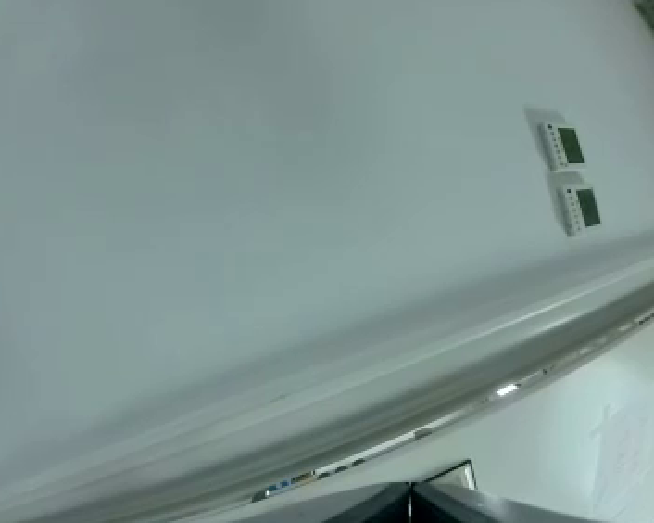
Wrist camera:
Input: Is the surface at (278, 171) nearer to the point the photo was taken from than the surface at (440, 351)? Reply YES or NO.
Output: NO
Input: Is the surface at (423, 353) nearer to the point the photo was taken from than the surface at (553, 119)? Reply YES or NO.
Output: YES
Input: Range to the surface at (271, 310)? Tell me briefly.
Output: I'd say 33.1 centimetres.
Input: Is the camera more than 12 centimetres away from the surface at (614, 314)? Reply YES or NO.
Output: YES
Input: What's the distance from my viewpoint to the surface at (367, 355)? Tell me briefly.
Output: I'd estimate 31.4 centimetres.
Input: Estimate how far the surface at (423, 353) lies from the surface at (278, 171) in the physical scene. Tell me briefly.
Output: Close to 27.9 centimetres.
